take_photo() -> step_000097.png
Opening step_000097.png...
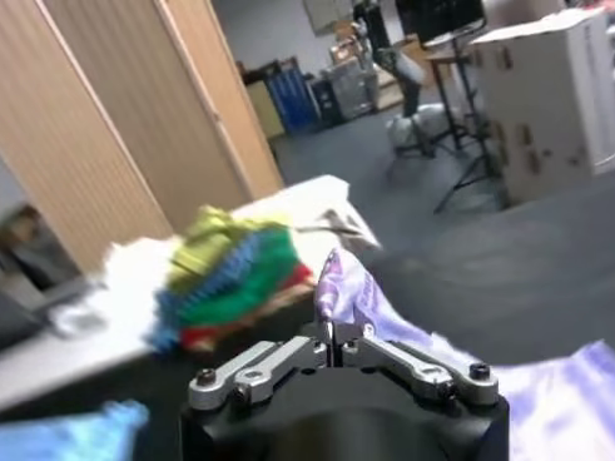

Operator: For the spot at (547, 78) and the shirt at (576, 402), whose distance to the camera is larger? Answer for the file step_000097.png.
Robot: spot at (547, 78)
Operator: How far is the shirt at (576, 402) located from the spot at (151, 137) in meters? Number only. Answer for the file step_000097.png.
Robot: 2.04
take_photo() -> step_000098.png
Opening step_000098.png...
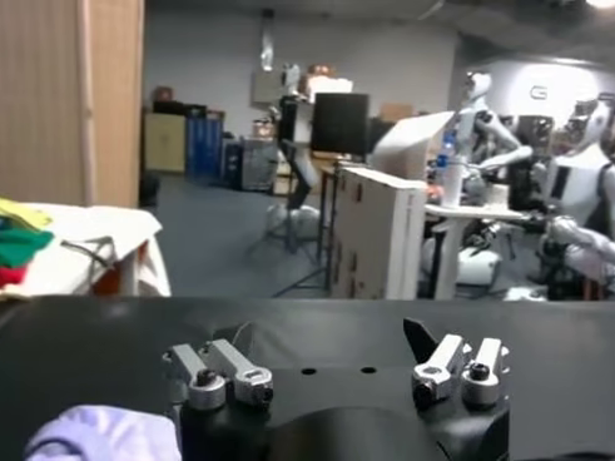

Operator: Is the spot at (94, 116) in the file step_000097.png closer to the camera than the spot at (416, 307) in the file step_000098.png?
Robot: no
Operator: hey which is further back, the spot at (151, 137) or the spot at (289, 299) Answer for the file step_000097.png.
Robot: spot at (151, 137)
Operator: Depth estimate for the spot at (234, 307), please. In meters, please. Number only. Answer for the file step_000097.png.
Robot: 0.62
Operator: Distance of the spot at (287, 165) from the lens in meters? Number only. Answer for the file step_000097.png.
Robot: 5.25
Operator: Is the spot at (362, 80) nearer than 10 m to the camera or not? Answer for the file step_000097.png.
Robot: yes
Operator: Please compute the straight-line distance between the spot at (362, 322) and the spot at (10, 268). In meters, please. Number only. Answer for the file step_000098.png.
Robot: 0.49
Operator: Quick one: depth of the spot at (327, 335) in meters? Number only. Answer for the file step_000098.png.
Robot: 0.52
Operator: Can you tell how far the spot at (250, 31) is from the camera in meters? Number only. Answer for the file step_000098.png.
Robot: 6.46
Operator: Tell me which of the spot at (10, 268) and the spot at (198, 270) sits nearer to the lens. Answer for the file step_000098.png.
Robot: spot at (10, 268)
